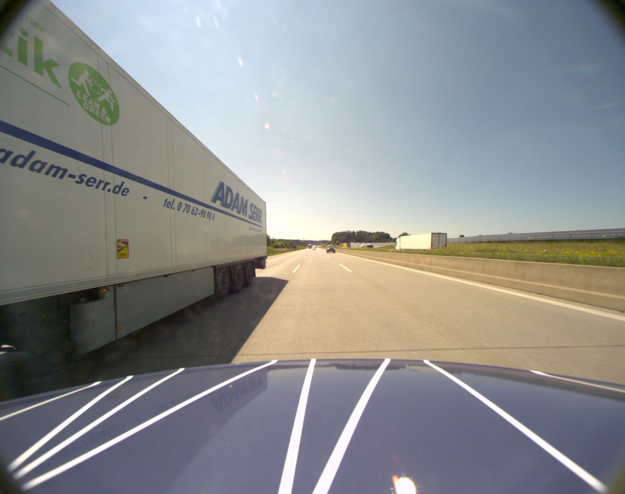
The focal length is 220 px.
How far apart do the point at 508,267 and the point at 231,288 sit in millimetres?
9197

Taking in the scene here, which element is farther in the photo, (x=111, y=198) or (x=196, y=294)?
(x=196, y=294)

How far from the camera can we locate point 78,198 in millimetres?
2400

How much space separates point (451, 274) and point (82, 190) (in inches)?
475

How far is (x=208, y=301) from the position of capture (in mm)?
5452

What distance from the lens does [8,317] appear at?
5.98ft

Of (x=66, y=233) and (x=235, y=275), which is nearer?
(x=66, y=233)

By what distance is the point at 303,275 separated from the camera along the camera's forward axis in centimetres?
1267

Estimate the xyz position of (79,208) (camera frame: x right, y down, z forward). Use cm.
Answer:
(-256, -45, 240)

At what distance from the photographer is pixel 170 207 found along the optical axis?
3.93 metres

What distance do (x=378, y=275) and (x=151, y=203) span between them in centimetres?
1069

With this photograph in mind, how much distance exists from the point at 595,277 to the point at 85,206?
9.48 meters

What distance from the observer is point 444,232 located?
115 ft

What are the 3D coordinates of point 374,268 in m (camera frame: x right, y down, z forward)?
(4.28, 1.36, 15.49)

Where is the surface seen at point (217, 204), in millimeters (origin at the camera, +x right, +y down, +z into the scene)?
(-2581, -1201, 5900)

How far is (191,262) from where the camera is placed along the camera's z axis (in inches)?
179

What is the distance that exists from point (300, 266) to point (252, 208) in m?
9.47

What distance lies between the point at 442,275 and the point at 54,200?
41.5 ft

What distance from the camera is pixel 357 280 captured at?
10.5m

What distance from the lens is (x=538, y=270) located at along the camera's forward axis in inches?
252

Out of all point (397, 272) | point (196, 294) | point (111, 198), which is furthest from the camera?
point (397, 272)

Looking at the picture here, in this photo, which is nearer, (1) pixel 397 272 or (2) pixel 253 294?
(2) pixel 253 294

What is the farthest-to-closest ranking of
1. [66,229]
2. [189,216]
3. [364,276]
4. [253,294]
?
1. [364,276]
2. [253,294]
3. [189,216]
4. [66,229]
